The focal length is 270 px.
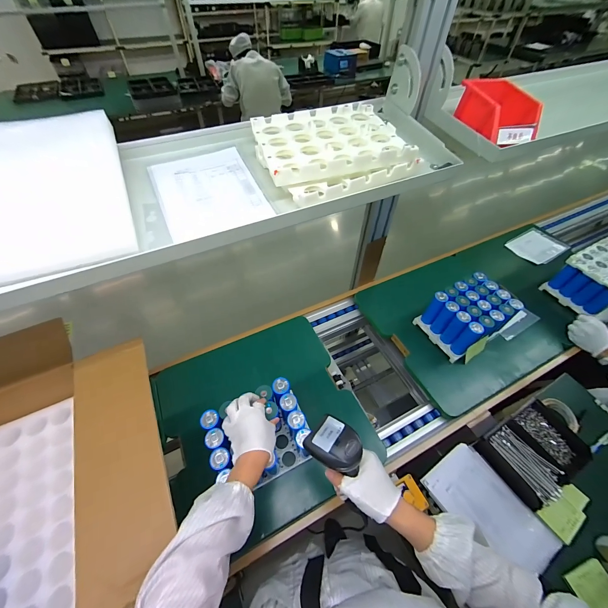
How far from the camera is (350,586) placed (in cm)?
42.0

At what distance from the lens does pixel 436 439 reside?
75.8 centimetres

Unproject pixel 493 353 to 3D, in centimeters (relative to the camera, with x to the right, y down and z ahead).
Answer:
(60.4, 15.9, 87.1)

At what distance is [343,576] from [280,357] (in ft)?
1.778

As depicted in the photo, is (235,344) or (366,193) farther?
(235,344)

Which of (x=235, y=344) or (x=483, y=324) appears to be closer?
(x=483, y=324)

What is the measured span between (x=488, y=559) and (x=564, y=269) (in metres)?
1.040

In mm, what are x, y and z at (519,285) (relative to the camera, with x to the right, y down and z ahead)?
(861, -74, 1095)

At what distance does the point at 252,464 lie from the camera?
480mm

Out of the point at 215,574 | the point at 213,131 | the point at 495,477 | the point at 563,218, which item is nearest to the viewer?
the point at 215,574

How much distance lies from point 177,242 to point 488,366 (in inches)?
36.52

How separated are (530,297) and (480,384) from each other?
48.4 centimetres

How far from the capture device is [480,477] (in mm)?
673

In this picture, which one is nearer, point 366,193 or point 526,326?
point 366,193

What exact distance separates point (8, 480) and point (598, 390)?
1608mm

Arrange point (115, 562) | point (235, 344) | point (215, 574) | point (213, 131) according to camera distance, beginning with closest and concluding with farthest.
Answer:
point (215, 574), point (115, 562), point (213, 131), point (235, 344)

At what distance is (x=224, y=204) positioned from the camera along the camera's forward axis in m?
0.431

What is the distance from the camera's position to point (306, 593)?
1.323 feet

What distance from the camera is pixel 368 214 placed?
0.813m

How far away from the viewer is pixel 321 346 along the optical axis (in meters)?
0.895

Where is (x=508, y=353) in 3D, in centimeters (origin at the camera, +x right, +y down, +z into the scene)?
(66.9, 16.3, 89.4)

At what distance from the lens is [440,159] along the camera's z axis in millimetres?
530

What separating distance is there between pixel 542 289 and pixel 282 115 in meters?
1.097
